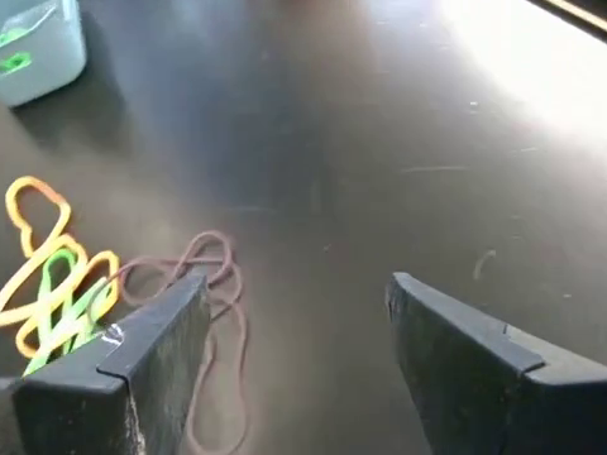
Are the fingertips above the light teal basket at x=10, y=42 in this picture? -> no
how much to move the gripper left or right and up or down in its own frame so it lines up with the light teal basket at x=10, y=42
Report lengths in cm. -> left: 19.9; up: 7.7
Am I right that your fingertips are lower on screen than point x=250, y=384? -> no
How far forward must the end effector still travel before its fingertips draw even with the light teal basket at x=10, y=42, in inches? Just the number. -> 9.2
